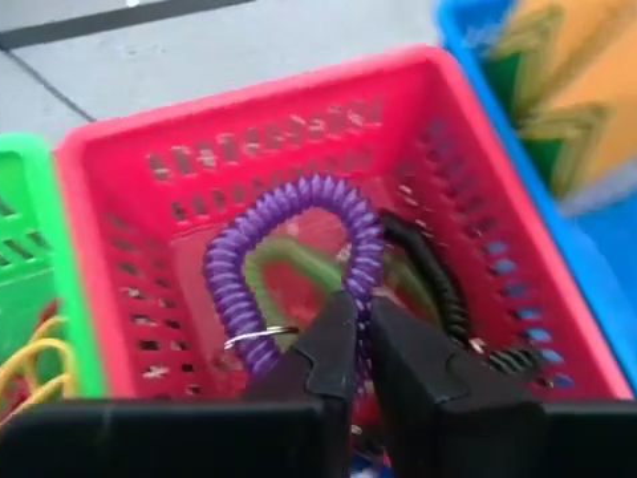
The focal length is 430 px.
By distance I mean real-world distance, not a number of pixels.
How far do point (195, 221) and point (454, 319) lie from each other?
94 millimetres

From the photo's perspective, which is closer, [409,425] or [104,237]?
[409,425]

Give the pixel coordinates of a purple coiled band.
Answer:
[309, 193]

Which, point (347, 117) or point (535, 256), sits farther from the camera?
point (347, 117)

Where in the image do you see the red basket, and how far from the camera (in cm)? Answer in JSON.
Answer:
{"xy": [122, 199], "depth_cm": 12.6}

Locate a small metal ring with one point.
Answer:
(272,329)

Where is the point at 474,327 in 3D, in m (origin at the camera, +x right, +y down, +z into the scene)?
(0.053, 0.030, 0.145)

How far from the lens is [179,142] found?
0.392ft

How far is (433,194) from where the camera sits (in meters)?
0.150

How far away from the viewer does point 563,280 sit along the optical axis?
0.368ft

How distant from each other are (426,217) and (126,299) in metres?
0.103

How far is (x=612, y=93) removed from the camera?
0.104 m

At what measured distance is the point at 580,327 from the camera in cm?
10.9

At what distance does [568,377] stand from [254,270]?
95mm

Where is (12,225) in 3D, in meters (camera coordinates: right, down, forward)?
(-0.090, -0.004, 0.126)

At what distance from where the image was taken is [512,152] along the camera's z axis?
122 mm

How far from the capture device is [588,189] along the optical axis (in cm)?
12.6

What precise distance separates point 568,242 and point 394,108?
0.218 feet

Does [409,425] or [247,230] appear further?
[247,230]

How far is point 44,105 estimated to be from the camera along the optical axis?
32.6 centimetres
